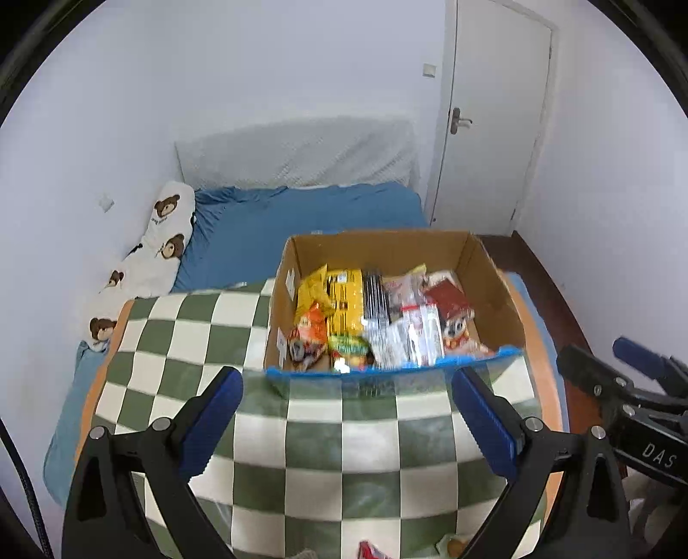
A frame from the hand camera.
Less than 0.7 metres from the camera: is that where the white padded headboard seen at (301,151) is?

no

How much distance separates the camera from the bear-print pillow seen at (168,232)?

From the lens, the bear-print pillow seen at (168,232) is about 1.106 metres away.

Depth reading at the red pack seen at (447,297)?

In camera coordinates, the red pack seen at (447,297) has a depth of 0.427 metres.

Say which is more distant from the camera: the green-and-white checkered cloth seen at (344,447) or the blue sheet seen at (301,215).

Seen from the camera, of the green-and-white checkered cloth seen at (344,447) and the blue sheet seen at (301,215) the further one is the blue sheet.

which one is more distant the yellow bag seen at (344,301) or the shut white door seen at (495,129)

Of the yellow bag seen at (344,301) and the shut white door seen at (495,129), the one sitting further away is the shut white door.

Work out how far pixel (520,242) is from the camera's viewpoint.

The camera sees pixel (520,242) at a depth of 1.998 metres.

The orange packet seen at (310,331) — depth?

The z-distance from the camera to the orange packet seen at (310,331) is 0.378 metres.

